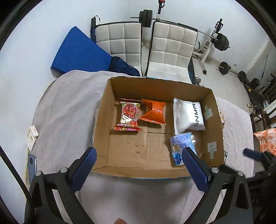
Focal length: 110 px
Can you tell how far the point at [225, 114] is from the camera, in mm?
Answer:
364 mm.
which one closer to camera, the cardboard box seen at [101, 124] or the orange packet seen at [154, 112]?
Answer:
The cardboard box.
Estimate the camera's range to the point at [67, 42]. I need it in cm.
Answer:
35.1 cm.
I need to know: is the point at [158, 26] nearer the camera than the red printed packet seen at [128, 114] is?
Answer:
No.
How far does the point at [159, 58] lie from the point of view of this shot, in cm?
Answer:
86.5 cm.
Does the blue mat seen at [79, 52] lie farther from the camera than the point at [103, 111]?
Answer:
Yes.
